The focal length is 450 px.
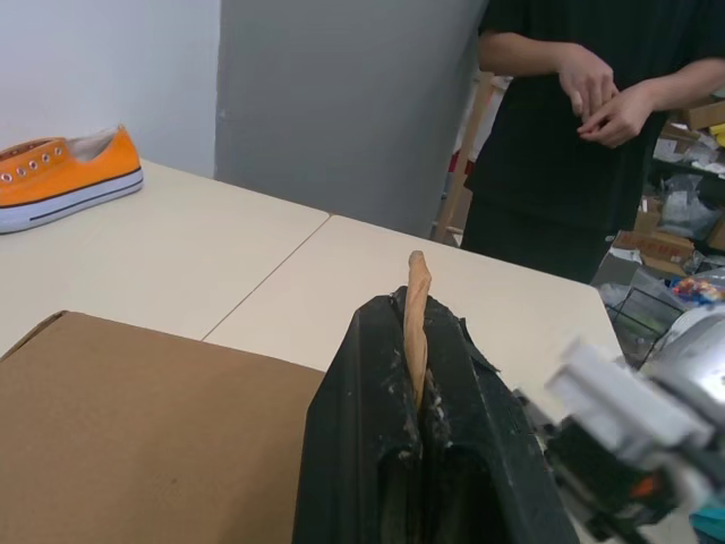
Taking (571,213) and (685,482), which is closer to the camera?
(685,482)

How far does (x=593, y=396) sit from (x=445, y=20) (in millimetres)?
856

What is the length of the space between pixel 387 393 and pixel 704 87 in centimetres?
93.2

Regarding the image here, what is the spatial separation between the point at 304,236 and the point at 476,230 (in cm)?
50.6

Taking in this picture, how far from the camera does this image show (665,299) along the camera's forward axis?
1.298 m

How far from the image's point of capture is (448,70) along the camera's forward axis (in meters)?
0.893

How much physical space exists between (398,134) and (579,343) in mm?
808

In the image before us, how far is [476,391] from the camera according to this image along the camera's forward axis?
6.2cm

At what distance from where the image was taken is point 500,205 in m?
0.896

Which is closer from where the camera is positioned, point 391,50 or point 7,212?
point 7,212

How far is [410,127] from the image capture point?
3.034 ft

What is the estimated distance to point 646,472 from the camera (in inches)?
7.35

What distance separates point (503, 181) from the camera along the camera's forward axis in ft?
2.893

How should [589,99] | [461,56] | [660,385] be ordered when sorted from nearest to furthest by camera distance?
[660,385] → [589,99] → [461,56]

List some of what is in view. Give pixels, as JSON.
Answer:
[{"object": "cord handle", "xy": [418, 317]}]

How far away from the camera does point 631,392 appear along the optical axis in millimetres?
161

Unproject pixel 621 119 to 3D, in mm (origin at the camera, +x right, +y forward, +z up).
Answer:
(398, 679, 238)

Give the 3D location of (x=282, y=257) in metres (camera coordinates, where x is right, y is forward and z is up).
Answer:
(-0.092, 0.517, 0.018)
